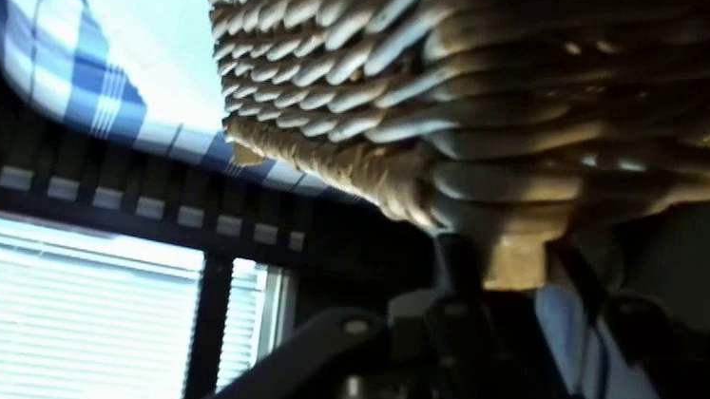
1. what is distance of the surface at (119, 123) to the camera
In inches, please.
Around 64.2 inches.
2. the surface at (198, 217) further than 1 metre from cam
Yes.
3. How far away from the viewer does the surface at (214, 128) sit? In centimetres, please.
Around 160.6 centimetres.
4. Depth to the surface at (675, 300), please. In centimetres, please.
Around 166.0 centimetres.
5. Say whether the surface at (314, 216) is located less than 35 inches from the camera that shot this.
No.
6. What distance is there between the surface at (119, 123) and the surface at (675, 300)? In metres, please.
Around 1.383 metres.
